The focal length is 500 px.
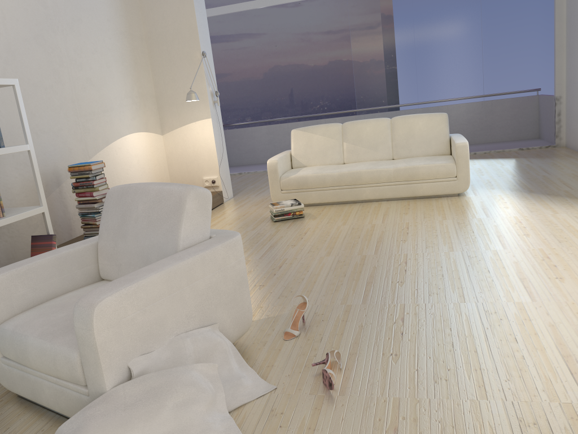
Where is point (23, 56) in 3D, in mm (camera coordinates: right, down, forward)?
(-2255, -1359, 4251)

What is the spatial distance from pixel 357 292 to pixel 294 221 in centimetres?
206

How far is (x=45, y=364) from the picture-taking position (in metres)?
1.98

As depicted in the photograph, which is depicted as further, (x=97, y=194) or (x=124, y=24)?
(x=124, y=24)

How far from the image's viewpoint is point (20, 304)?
91.0 inches

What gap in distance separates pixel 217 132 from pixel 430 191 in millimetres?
2786

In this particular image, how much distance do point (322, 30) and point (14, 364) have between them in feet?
42.9

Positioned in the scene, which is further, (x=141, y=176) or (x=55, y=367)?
(x=141, y=176)

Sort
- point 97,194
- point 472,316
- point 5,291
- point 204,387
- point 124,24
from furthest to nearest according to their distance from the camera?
point 124,24 → point 97,194 → point 472,316 → point 5,291 → point 204,387

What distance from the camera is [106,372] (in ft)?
5.88

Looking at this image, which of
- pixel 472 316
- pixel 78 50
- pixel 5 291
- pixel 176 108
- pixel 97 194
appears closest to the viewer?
pixel 5 291

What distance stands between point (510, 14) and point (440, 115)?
3009 mm

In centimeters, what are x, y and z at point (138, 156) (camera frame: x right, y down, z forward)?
(-177, -71, 590)

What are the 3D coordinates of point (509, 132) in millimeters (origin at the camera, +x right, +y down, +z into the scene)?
(3469, -1328, 7879)

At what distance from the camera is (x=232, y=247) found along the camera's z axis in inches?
92.7

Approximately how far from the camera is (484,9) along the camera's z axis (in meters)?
7.54

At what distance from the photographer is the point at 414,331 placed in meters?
2.46

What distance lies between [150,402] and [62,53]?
4.05 m

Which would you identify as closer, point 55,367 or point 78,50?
point 55,367

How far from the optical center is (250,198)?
21.6 feet

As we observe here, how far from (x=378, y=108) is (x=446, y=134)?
9.06 ft

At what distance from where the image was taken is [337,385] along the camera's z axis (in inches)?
82.1

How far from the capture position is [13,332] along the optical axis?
212cm
